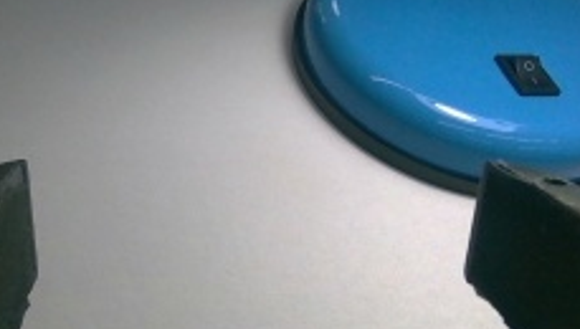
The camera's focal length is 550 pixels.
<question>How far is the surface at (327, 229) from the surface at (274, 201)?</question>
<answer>2.0 cm.</answer>
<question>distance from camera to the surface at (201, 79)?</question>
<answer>21.7 cm.</answer>
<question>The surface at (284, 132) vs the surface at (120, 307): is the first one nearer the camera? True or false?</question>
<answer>False.</answer>
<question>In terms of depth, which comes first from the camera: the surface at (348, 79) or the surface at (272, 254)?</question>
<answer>The surface at (272, 254).</answer>
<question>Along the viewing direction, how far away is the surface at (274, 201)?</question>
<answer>18.6 cm.</answer>
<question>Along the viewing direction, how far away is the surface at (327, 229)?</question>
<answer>18.3 cm.</answer>
